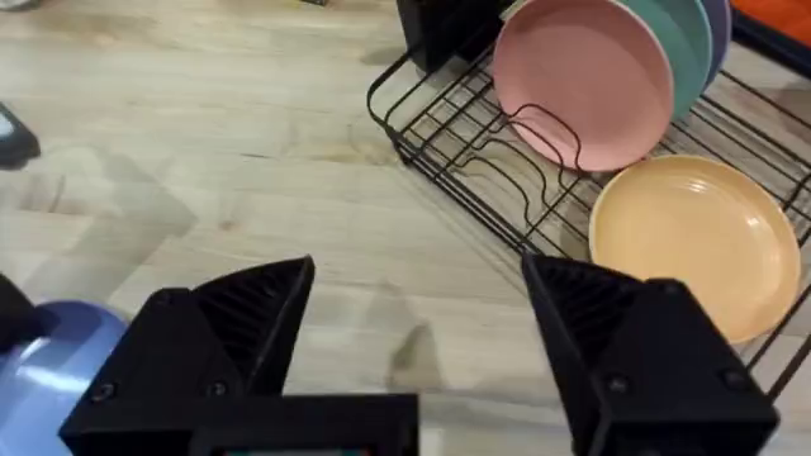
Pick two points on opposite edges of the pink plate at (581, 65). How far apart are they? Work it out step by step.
Actual size ≈ 16.8 cm
Edges: (496, 85), (672, 85)
Size in the image = 672 − 496 = 176 px
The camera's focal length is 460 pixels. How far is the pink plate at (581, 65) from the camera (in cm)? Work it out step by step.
Depth = focal length × actual size ÷ size in the image = 460 × 16.8 ÷ 176 = 43.9 cm
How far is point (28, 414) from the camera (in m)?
0.43
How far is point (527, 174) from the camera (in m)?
0.49
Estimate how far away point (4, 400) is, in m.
0.44
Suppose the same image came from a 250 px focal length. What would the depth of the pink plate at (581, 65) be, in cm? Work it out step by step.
Depth = focal length × actual size ÷ size in the image = 250 × 16.8 ÷ 176 = 23.9 cm
